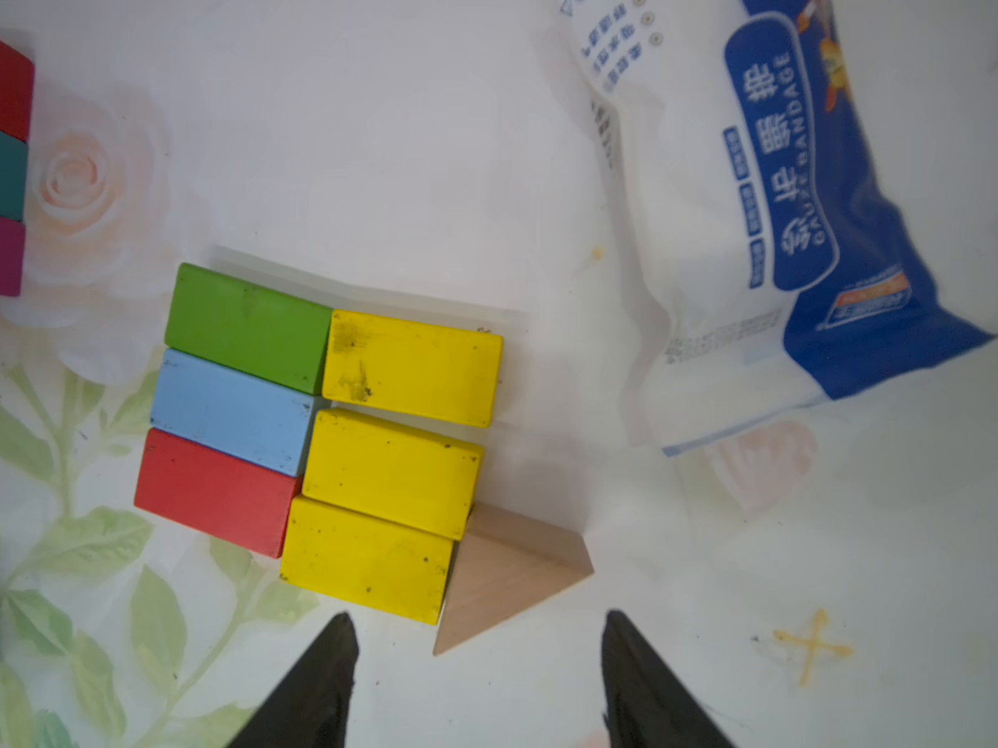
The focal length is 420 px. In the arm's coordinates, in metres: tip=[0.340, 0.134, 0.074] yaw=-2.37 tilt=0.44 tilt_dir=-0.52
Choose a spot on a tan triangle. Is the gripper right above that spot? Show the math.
Tan triangle: pixel (513, 570)
Where the gripper would land: (494, 557)
Error right in the image ≈ 0.006 m
Error up in the image ≈ -0.003 m
Image right, in the arm's axes = (cos(yaw), sin(yaw)) = (cos(-2.37), sin(-2.37)) = (-0.717, -0.697)
Image up, in the arm's axes = (-sin(yaw), cos(yaw)) = (0.697, -0.717)
Move = error right * image right + error up * image up = 0.006 * (-0.717, -0.697) + (-0.003) * (0.697, -0.717) = (-0.006, -0.002) m
Goal = tip + move = (0.340, 0.134) + (-0.006, -0.002) = (0.334, 0.132) m
Distance to move = sqrt((-0.006)^2 + (-0.002)^2) = 0.006 m
Lined up (within 0.02 m)? 0.006 < 0.02, so yes
